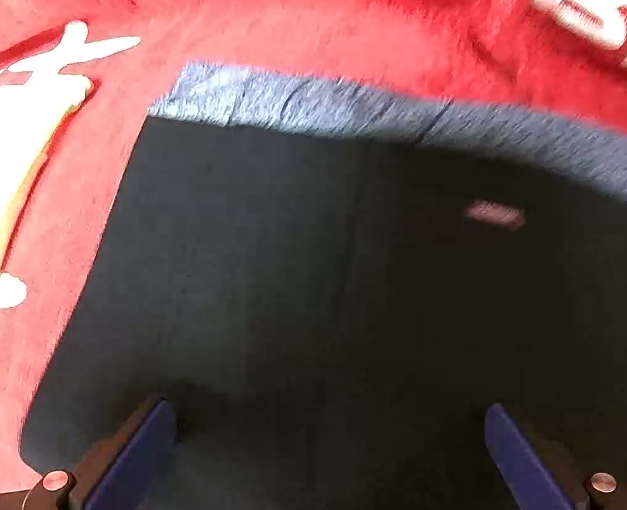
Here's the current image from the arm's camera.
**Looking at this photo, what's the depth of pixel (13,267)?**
Approximately 16.1 cm.

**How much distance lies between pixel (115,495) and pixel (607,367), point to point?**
It's about 17.1 cm.

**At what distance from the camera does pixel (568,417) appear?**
11.2 cm, roughly.

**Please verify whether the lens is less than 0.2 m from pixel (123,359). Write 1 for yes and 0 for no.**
1

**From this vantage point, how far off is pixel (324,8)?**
Close to 21.2 cm.

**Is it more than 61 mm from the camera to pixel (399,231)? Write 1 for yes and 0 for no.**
1

